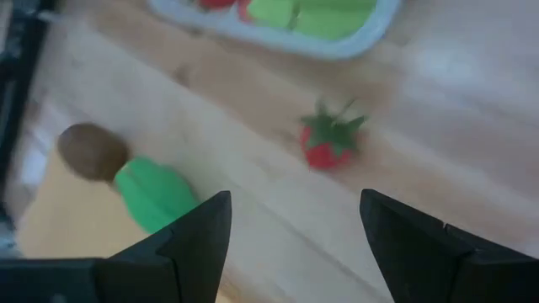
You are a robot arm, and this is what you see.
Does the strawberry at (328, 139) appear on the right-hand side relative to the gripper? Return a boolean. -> true
